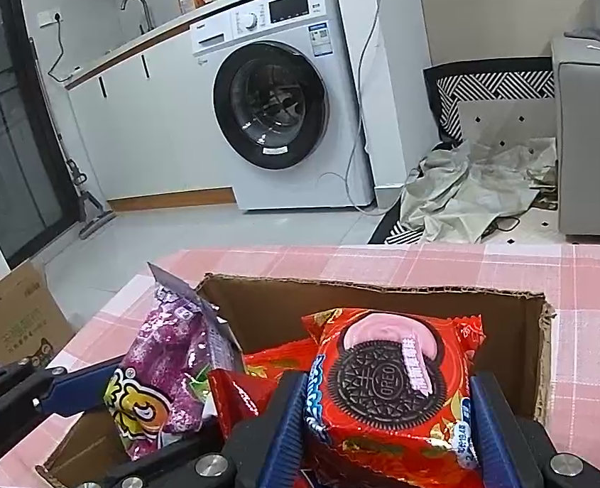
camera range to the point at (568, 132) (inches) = 43
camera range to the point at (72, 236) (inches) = 112
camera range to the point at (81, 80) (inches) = 102
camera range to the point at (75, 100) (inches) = 106
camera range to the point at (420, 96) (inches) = 79
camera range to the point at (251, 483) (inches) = 3
